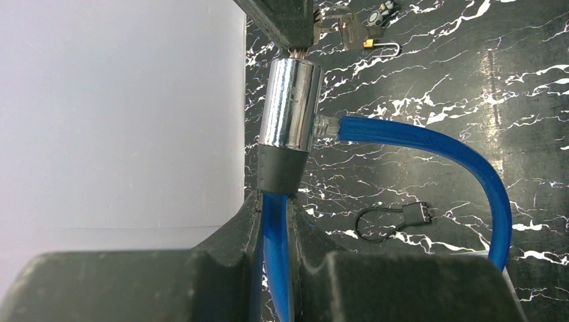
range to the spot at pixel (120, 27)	67 centimeters
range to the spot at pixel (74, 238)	58 centimeters
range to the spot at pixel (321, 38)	65 centimeters
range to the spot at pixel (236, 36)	89 centimeters
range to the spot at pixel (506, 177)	38 centimeters
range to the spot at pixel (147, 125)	69 centimeters
